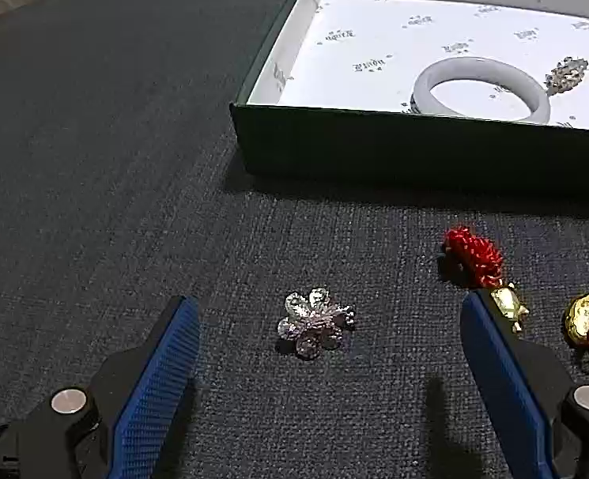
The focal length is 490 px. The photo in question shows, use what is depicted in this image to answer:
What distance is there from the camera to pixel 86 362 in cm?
14.8

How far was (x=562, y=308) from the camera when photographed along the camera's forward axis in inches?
5.70

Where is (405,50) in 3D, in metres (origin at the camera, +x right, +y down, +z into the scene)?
(0.064, -0.109, 0.260)

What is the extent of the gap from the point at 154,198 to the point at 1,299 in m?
0.078

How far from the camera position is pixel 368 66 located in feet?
0.825

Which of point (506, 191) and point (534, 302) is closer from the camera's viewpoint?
point (534, 302)

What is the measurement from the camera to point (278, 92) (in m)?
0.230

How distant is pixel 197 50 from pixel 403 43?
0.434 ft

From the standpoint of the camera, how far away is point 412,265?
16.4cm

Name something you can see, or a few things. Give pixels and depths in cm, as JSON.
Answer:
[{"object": "silver flower brooch", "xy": [315, 322], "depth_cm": 14.3}]

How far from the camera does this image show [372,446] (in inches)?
4.92

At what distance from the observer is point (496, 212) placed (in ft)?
0.576

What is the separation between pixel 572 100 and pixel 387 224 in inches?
5.42

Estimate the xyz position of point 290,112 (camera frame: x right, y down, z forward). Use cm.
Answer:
(-0.2, -4.6, 17.1)

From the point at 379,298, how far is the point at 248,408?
0.055 meters

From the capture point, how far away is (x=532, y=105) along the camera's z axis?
213mm

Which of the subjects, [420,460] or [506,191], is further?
[506,191]

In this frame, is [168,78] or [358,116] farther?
[168,78]
